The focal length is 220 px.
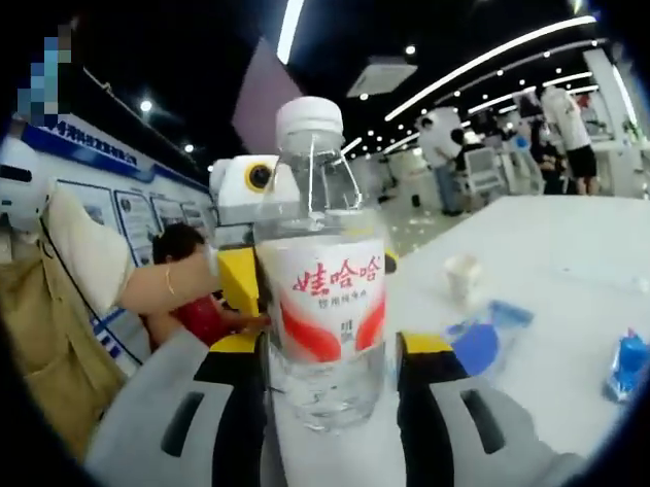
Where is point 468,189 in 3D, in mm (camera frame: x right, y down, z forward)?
(1889, -701, 2382)

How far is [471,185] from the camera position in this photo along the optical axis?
234.5 cm

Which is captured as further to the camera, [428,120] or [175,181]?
[428,120]

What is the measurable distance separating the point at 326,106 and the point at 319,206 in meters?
0.056

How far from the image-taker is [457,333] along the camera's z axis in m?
0.280

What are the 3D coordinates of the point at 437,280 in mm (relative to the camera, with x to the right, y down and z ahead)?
(272, 91, 477)

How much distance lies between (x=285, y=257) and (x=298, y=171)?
1.49 inches

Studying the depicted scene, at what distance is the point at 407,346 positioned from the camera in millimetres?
87

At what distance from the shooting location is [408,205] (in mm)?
4991

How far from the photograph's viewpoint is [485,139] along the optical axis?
233.9 cm

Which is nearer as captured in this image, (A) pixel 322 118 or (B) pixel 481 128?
(A) pixel 322 118

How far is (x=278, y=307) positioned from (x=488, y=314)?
1.131 feet

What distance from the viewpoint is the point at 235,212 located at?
17.5cm

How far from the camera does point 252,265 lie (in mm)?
96

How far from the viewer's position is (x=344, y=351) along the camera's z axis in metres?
0.080

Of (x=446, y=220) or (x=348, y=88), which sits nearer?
(x=348, y=88)

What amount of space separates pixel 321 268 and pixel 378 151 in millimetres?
5686
